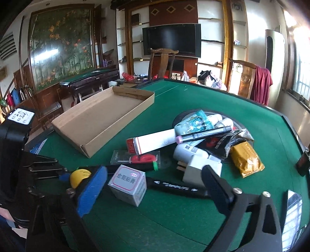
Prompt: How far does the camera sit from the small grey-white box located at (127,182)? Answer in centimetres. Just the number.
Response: 13.2

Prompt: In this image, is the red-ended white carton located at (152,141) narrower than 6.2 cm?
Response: Yes

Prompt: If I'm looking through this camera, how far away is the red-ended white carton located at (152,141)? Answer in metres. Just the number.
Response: 0.196

